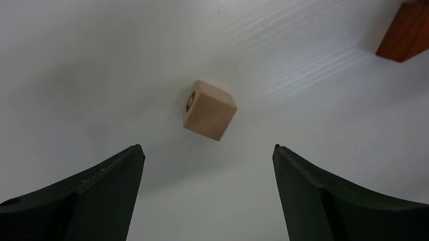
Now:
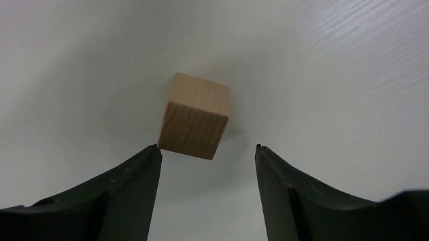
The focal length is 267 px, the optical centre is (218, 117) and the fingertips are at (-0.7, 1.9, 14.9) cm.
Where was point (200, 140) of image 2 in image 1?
[214, 124]
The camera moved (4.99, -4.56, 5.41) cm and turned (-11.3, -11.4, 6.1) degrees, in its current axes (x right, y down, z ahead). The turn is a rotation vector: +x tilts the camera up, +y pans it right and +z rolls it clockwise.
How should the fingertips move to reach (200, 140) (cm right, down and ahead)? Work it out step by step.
Match in image 1: (214, 124)
Lens distortion: small
Without the rotation = (214, 124) rotated by (11.3, 11.4, -6.1) degrees = (266, 68)
Shift in y = 68 - 140 = -72 px
Pixels from centre = 68 - 117 = -49 px
Depth = (focal length · move down - pixels from centre · move ahead) / shift = (267 · (-4.56) - (-49) · 5.41) / (-72) = (-1217.52 - (-265.09)) / (-72) = -952.43 / (-72) = 13.2 cm
Right of the camera = (x - centre x) · depth / focal length = (200 - 218) · 13.2 / 267 = -0.9 cm
Down from the camera = (y - centre y) · depth / focal length = (140 - 117) · 13.2 / 267 = 1.1 cm
From the fingertips = (right, down, depth) - fingertips = (-0.9, 1.1, 13.2) - (-0.7, 1.9, 14.9) = (-0.2, -0.8, -1.7) cm
Between the fingers? maybe
